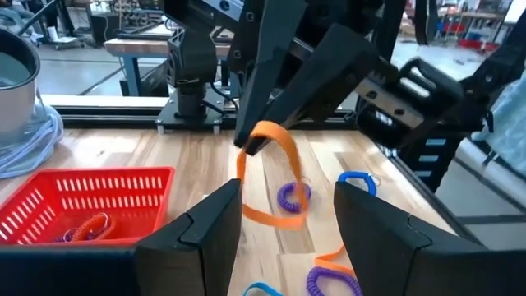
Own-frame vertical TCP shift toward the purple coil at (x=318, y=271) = down
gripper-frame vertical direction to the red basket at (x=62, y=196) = down
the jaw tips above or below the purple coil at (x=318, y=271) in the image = above
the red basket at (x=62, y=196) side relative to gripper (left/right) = left
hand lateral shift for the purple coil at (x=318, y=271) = right: 1.7 inches
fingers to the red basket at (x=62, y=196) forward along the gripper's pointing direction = 7.0 inches
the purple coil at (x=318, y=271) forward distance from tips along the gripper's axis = 4.4 inches
